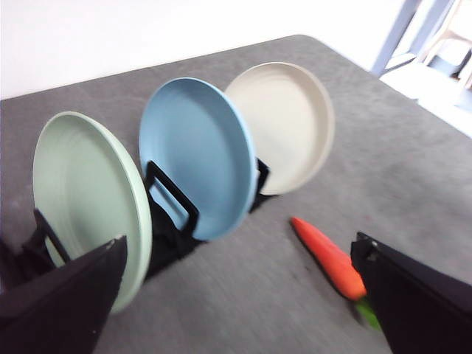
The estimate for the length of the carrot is 13 cm.
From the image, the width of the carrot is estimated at 3 cm.
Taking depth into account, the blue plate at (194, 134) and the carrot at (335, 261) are 25 cm apart.
